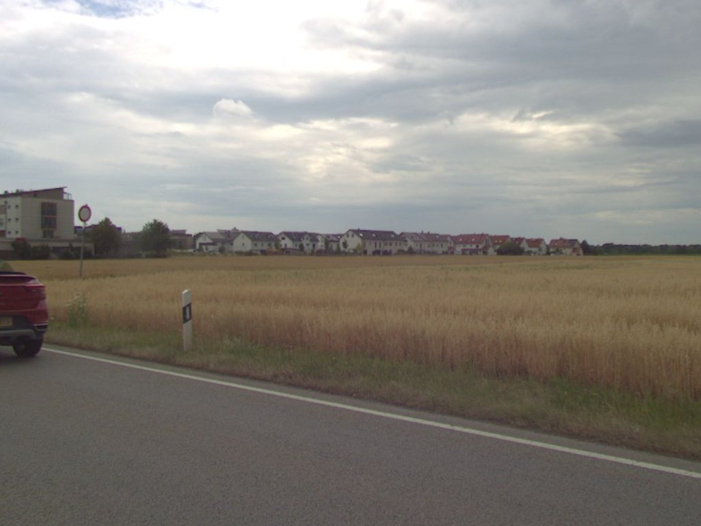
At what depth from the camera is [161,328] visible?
12.9 metres

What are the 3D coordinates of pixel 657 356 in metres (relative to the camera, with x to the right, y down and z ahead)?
(3.16, 0.93, 7.20)

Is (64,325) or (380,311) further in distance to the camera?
(380,311)

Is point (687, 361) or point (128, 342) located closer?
point (687, 361)

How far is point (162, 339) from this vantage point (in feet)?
36.9

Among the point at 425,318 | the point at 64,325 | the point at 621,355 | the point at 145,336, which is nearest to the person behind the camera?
the point at 621,355

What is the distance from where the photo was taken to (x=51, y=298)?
8.19 metres

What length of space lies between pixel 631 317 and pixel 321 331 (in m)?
4.20

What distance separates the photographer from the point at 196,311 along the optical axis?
12498 millimetres

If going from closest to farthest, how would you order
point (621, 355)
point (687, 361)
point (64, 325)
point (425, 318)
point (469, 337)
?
point (687, 361)
point (621, 355)
point (64, 325)
point (469, 337)
point (425, 318)

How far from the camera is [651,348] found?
719 centimetres

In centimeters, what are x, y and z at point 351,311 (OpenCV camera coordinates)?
(1, 76, 1134)

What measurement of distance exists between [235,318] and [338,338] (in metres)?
2.61

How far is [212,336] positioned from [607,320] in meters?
6.25

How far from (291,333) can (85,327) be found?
3263 mm

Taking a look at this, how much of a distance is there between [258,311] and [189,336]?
4.03ft

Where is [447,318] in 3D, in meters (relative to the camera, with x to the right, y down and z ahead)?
(1.43, 0.79, 10.28)

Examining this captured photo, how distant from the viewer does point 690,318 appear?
8557mm

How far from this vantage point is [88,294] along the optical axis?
8633 millimetres

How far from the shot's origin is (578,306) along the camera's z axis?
10.2m

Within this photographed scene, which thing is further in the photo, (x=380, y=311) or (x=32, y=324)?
(x=380, y=311)

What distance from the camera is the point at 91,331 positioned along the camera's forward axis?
28.1 feet

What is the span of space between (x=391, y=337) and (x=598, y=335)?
8.78 feet
